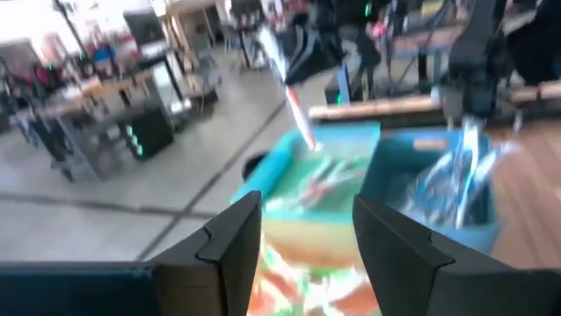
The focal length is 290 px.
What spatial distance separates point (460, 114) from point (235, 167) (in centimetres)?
220.5

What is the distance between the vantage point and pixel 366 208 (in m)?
0.091

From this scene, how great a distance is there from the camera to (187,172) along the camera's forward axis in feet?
9.189

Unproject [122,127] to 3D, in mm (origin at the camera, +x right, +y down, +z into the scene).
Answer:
(-1790, -349, 3224)

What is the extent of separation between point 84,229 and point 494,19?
2.801 m

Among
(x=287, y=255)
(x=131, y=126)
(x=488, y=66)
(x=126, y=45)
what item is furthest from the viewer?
(x=126, y=45)

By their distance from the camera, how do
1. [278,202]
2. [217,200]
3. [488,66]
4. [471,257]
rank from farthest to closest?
[217,200]
[488,66]
[278,202]
[471,257]

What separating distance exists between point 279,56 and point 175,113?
4136 mm

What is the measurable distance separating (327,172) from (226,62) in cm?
631.7

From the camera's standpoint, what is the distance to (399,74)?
2.573m

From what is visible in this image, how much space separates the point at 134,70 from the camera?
3.554 m

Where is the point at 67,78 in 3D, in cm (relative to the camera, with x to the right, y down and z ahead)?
(-245.9, -91.2, 327.1)

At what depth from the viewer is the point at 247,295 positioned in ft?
0.275

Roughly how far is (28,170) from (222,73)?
3835 millimetres

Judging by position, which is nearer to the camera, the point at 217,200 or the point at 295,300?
the point at 295,300

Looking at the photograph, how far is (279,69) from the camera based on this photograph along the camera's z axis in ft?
1.265

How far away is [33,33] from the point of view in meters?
3.310

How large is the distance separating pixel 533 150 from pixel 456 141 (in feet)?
0.537

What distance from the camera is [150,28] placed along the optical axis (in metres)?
4.034

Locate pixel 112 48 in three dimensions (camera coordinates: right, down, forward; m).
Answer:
(-2.059, -1.339, 3.492)

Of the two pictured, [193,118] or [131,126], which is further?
[193,118]

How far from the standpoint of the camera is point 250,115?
3.908 m

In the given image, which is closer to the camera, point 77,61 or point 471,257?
point 471,257
